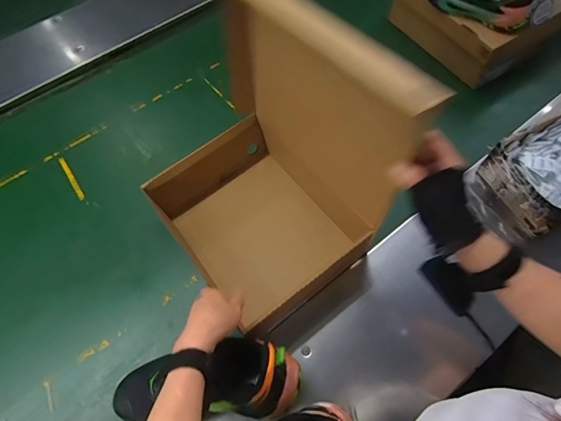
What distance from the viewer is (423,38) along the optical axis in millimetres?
842

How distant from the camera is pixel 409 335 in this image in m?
0.69

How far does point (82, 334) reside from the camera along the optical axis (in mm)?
635

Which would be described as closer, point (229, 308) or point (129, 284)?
point (229, 308)

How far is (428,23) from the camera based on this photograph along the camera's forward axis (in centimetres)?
79.6

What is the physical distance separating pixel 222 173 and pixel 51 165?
391 mm

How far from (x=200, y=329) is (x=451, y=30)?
779mm

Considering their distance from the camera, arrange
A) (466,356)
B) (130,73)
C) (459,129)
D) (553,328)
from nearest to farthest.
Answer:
(553,328) < (466,356) < (459,129) < (130,73)

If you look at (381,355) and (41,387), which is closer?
(41,387)

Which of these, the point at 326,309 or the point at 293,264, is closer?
the point at 293,264

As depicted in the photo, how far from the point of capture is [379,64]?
1.162ft

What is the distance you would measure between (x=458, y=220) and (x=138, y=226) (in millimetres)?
580

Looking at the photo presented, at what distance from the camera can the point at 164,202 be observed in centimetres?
66.3

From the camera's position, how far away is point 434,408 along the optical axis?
328 millimetres

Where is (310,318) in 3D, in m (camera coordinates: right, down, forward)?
(0.063, 0.219, 0.729)

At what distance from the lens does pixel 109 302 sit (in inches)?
25.86

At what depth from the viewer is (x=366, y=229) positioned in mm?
564

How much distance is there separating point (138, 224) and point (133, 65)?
492mm

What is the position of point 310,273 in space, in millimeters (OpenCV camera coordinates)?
(55, 113, 638)

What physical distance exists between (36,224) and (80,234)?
3.96 inches

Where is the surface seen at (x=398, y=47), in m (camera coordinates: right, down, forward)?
(0.425, -0.584, 1.228)

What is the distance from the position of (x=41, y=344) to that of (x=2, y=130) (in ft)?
1.71

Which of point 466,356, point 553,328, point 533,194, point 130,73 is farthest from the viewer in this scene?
point 130,73
